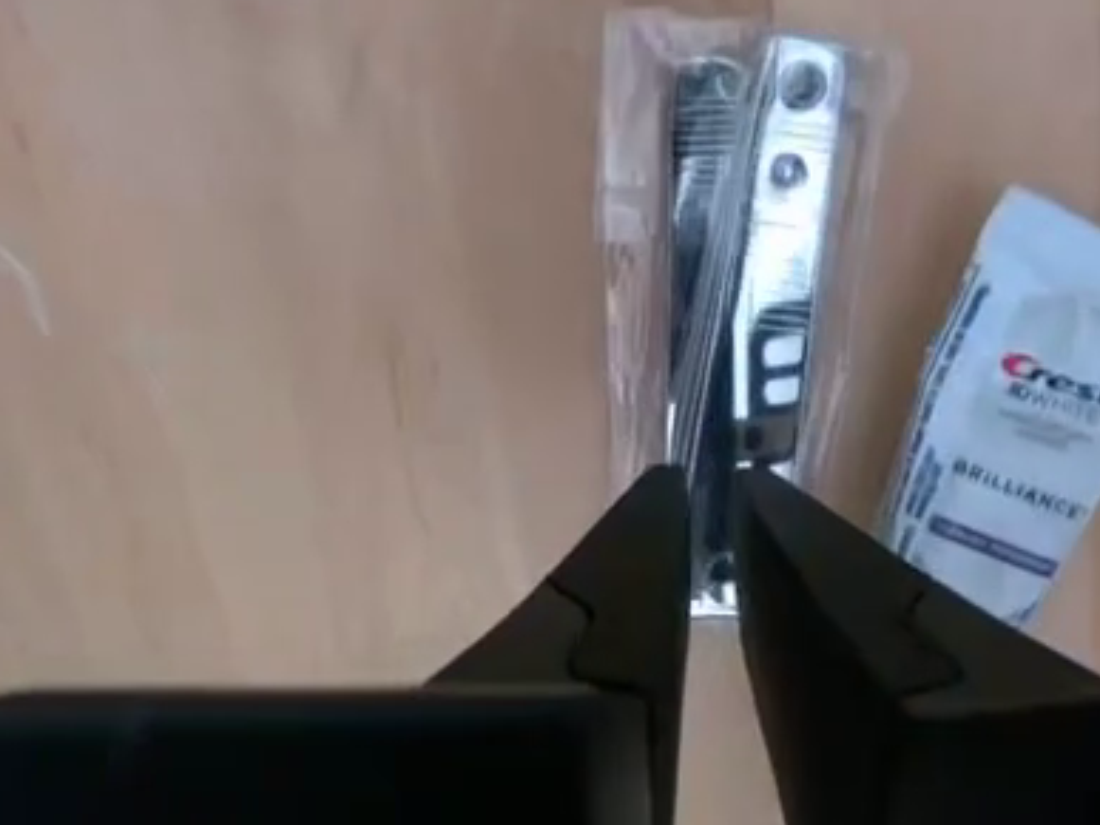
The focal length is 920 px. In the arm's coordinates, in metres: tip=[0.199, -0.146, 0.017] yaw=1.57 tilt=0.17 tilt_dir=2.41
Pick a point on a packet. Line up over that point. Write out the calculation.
Packet: at (743, 263)
Spot straight below the gripper: (684, 458)
Error right in the picture ≈ 0.008 m
Error up in the picture ≈ 0.028 m
Picture right, in the arm's axes = (cos(yaw), sin(yaw)) = (cos(1.57), sin(1.57)) = (0.001, 1.000)
Picture up, in the arm's axes = (-sin(yaw), cos(yaw)) = (-1.000, 0.001)
Move = error right * picture right + error up * picture up = 0.008 * (0.001, 1.000) + 0.028 * (-1.000, 0.001) = (-0.028, 0.008) m
New position = tip + move = (0.199, -0.146) + (-0.028, 0.008) = (0.171, -0.138) m
Length of the move = sqrt((-0.028)^2 + 0.008^2) = 0.029 m
Lined up to begin with (within 0.02 m)? 0.029 >= 0.02, so no
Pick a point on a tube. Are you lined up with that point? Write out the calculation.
Tube: at (1041, 405)
Spot straight below the gripper: (684, 458)
Error right in the picture ≈ 0.050 m
Error up in the picture ≈ 0.008 m
Picture right, in the arm's axes = (cos(yaw), sin(yaw)) = (cos(1.57), sin(1.57)) = (0.001, 1.000)
Picture up, in the arm's axes = (-sin(yaw), cos(yaw)) = (-1.000, 0.001)
Move = error right * picture right + error up * picture up = 0.050 * (0.001, 1.000) + 0.008 * (-1.000, 0.001) = (-0.008, 0.050) m
New position = tip + move = (0.199, -0.146) + (-0.008, 0.050) = (0.191, -0.096) m
Length of the move = sqrt((-0.008)^2 + 0.050^2) = 0.051 m
Lined up (within 0.02 m)? 0.051 >= 0.02, so no
